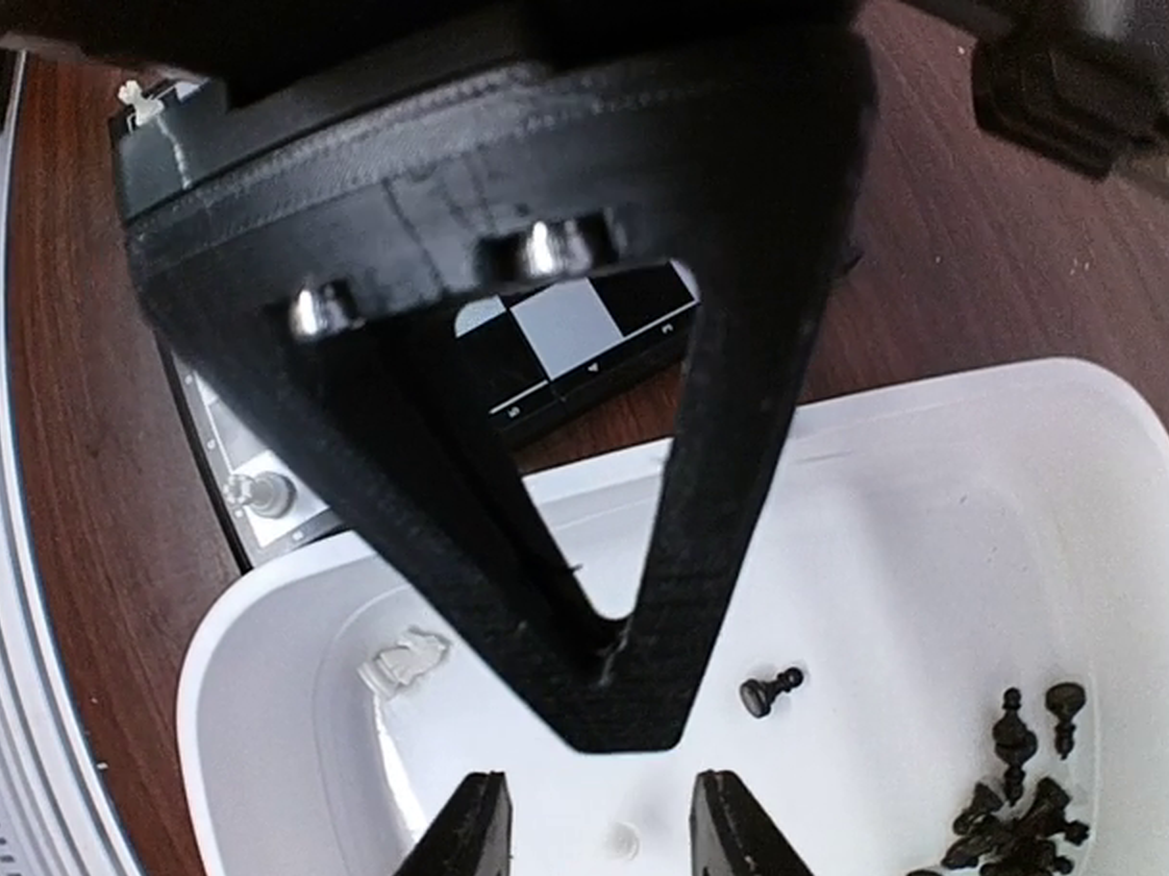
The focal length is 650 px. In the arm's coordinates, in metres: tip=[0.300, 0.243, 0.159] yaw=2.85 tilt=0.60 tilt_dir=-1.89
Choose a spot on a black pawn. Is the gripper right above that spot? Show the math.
Black pawn: at (1066, 700)
Spot straight below the gripper: (593, 673)
Gap right in the image ≈ 0.205 m
Gap up in the image ≈ -0.030 m
Image right, in the arm's axes = (cos(yaw), sin(yaw)) = (cos(2.85), sin(2.85)) = (-0.958, 0.287)
Image up, in the arm's axes = (-sin(yaw), cos(yaw)) = (-0.287, -0.958)
Move = gap right × image right + gap up × image up = 0.205 × (-0.958, 0.287) + (-0.030) × (-0.287, -0.958) = (-0.188, 0.088) m
Goal = tip + move = (0.300, 0.243) + (-0.188, 0.088) = (0.112, 0.331) m
Distance to move = √((-0.188)² + 0.088²) = 0.208 m
Lined up (within 0.02 m)? 0.208 ≥ 0.02, so no
